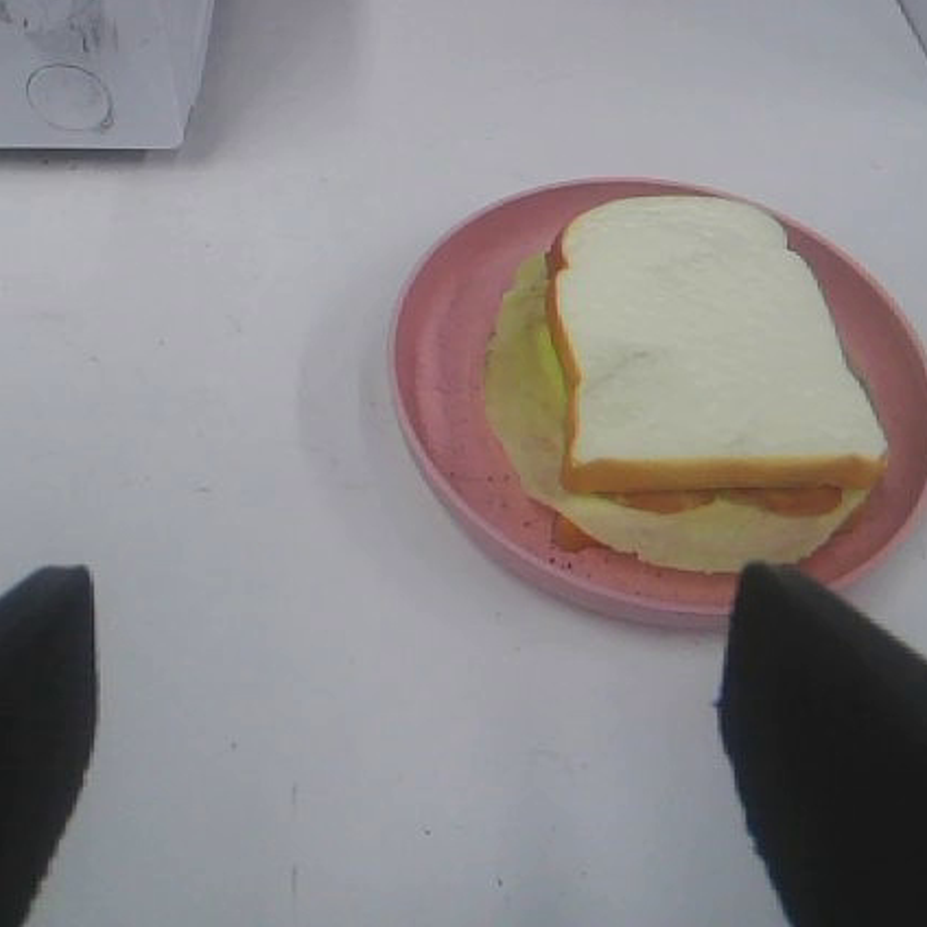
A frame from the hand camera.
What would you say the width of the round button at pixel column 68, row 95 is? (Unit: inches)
I'd estimate 1.4 inches.
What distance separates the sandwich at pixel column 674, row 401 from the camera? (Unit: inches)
The depth is 14.8 inches.
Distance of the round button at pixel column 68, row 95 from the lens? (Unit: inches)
Around 19.1 inches.
